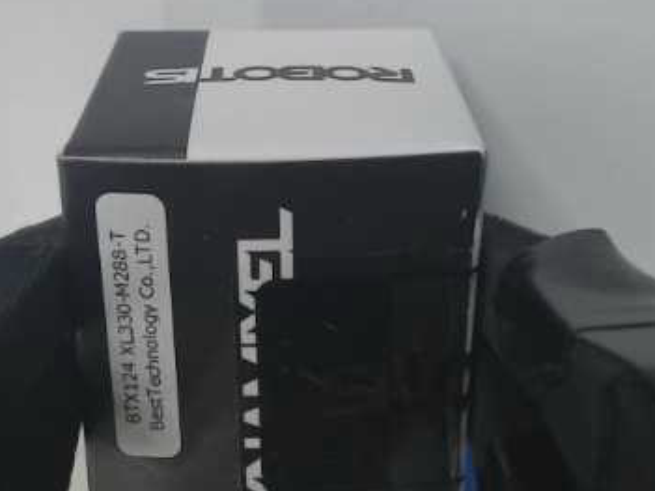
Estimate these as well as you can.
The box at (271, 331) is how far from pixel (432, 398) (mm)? ~20 mm
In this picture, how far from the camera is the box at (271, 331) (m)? ~0.136 m
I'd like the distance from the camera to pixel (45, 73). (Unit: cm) ~18.9 cm
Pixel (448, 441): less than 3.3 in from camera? no
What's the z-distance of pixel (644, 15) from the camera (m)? ~0.187 m
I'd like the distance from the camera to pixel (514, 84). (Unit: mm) ~191 mm
